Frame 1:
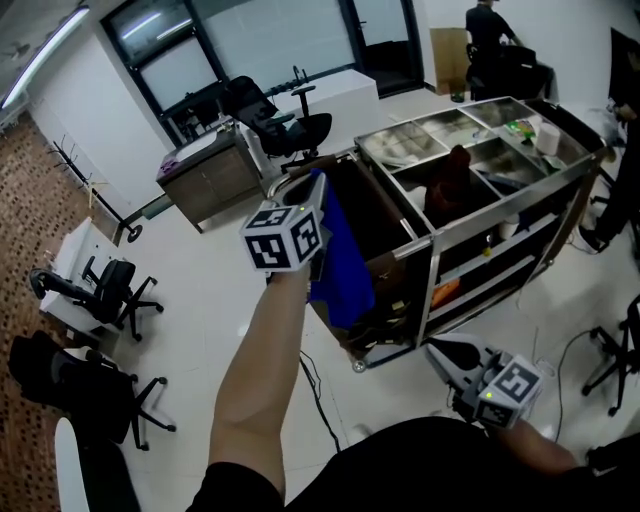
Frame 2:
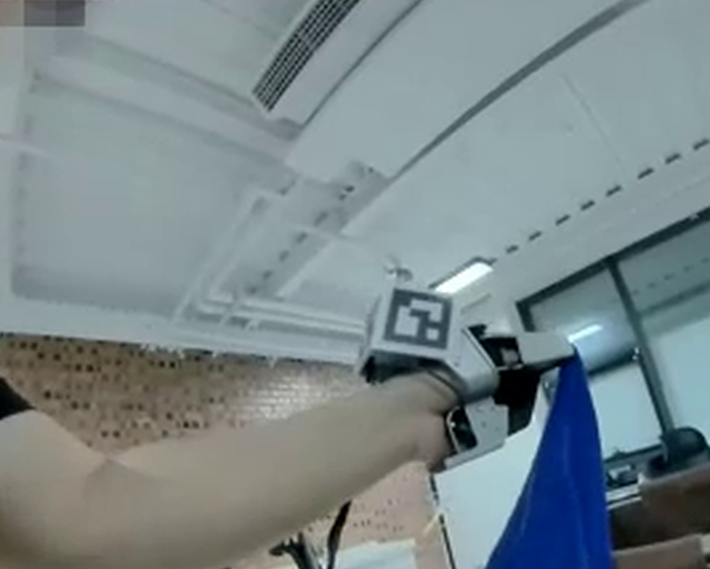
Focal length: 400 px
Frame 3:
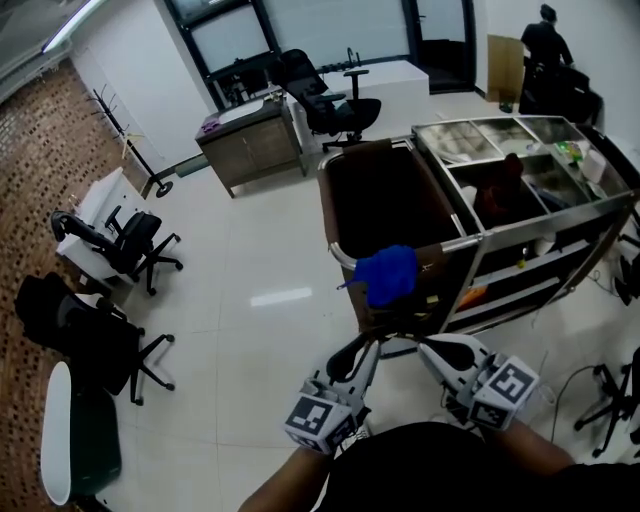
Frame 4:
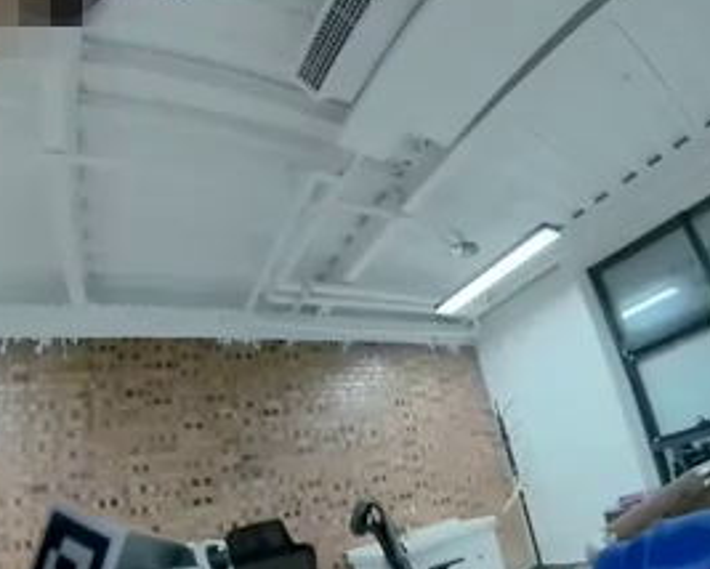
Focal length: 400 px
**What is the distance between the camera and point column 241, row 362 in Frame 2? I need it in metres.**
3.47 m.

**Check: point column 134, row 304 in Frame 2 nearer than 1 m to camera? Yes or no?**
No.

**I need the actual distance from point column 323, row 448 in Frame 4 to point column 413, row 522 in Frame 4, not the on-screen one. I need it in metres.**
0.97 m.

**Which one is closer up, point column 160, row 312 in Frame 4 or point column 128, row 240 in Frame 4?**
Point column 128, row 240 in Frame 4.

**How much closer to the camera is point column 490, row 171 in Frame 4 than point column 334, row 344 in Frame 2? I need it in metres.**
1.38 m.

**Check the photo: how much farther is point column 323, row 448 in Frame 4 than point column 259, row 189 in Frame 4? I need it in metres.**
0.48 m.

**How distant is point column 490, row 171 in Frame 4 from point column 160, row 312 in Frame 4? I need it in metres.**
2.59 m.

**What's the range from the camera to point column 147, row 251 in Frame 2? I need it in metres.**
2.80 m.

